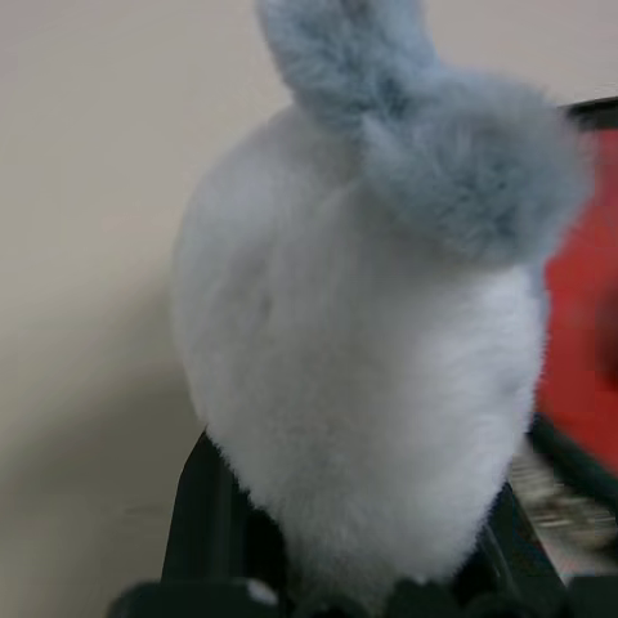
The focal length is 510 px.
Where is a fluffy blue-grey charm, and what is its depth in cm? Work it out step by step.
Location: (370, 336)
Opposite edges: (287, 538), (439, 58)
Apparent span = √((439 − 287)² + (538 − 58)²) = 503 px
Real span ≈ 5.9 cm
Depth = focal length × real span ÷ apparent span = 510 × 5.9 ÷ 503 = 6.0 cm
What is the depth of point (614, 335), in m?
0.132
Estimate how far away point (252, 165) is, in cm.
7.0
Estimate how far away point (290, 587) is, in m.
0.064
